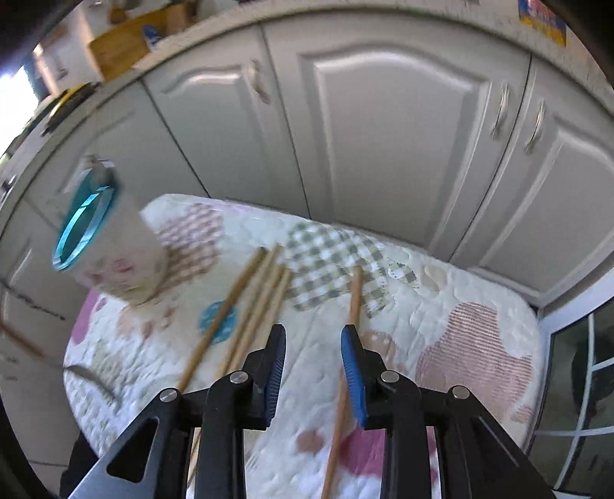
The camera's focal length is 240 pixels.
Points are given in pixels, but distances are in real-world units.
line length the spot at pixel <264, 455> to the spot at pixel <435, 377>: 15.0 cm
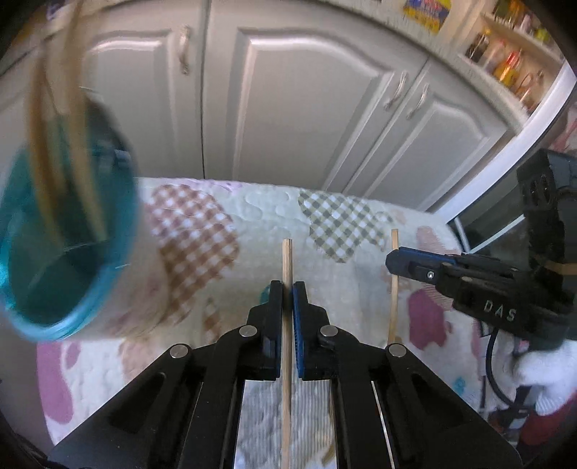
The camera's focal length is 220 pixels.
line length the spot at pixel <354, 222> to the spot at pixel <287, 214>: 8.3 cm
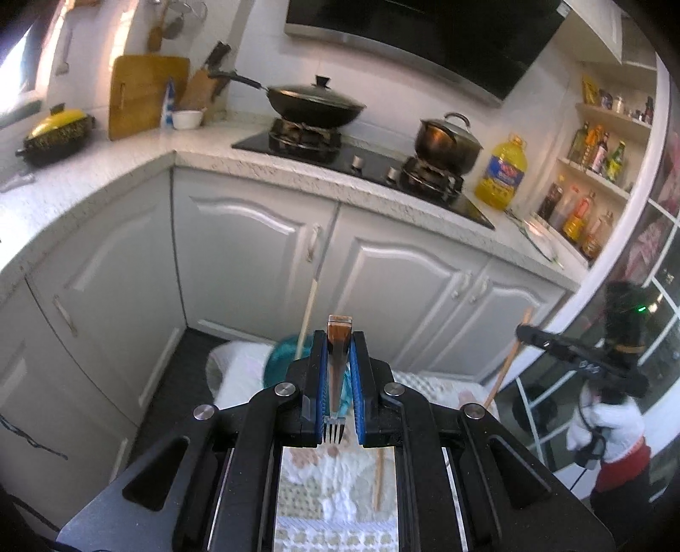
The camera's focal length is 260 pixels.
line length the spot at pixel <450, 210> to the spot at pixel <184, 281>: 85.9 cm
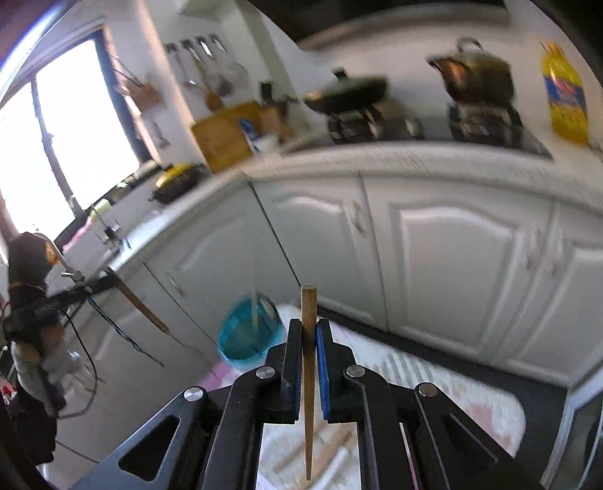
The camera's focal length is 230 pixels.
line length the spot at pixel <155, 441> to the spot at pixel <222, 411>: 2.6 cm
